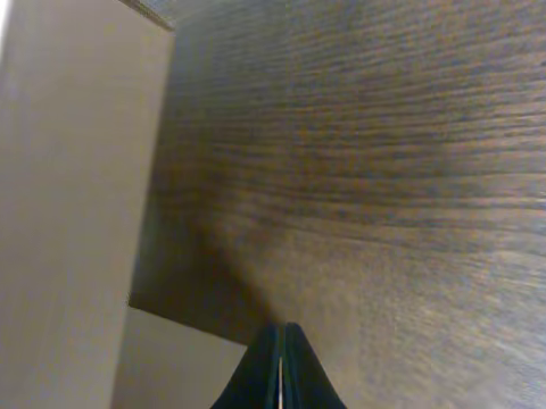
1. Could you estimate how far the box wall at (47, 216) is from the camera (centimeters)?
9.1
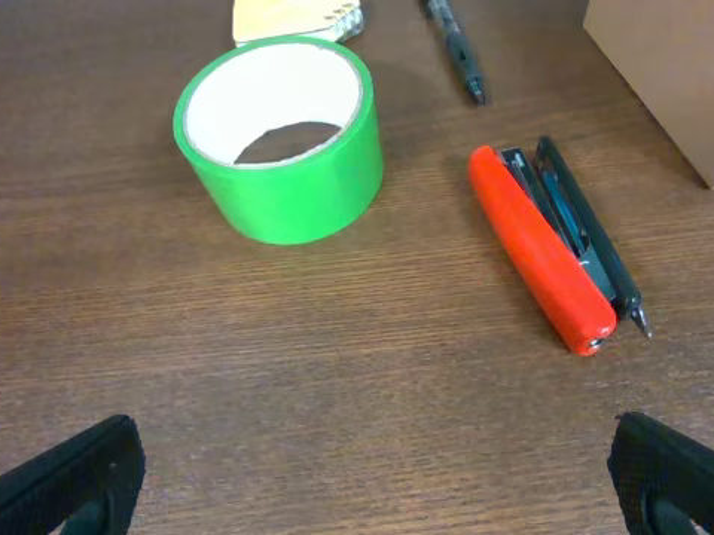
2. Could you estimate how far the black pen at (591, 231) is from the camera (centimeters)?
19.7
